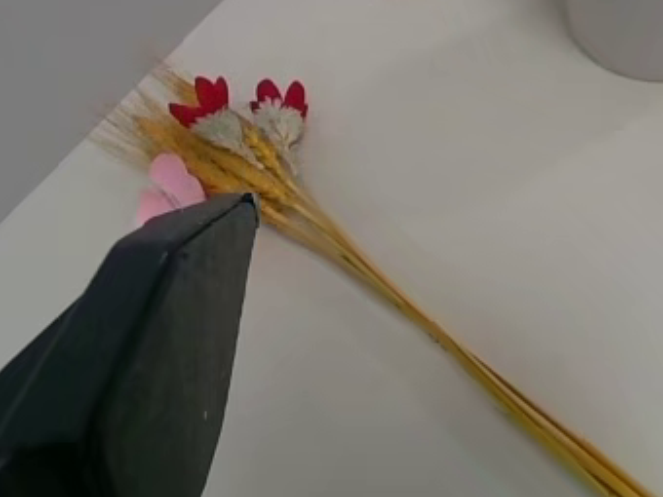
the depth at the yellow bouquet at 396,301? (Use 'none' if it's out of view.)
Roughly 0.260 metres.
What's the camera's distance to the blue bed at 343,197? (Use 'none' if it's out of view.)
none
